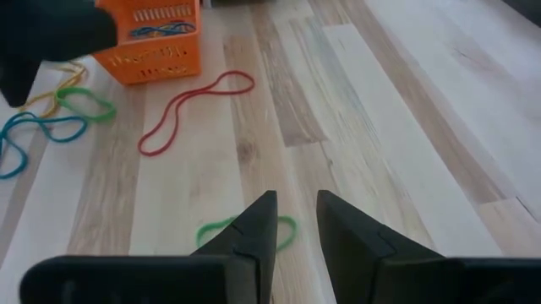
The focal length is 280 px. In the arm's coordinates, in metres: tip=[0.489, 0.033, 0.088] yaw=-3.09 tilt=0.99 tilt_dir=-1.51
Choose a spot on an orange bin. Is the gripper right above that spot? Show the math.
Orange bin: at (147, 59)
Where the gripper would land: (289, 266)
Offset right in the picture: about -0.138 m
Offset up in the picture: about 0.187 m
Picture right, in the arm's axes = (cos(yaw), sin(yaw)) = (cos(-3.09), sin(-3.09)) = (-0.999, -0.052)
Picture up, in the arm's axes = (-sin(yaw), cos(yaw)) = (0.052, -0.999)
Move = offset right * picture right + offset up * picture up = -0.138 * (-0.999, -0.052) + 0.187 * (0.052, -0.999) = (0.148, -0.180) m
New position = tip + move = (0.489, 0.033) + (0.148, -0.180) = (0.637, -0.147) m
Distance to move = sqrt(0.148^2 + (-0.180)^2) = 0.233 m
Lined up (within 0.02 m)? 0.233 >= 0.02, so no
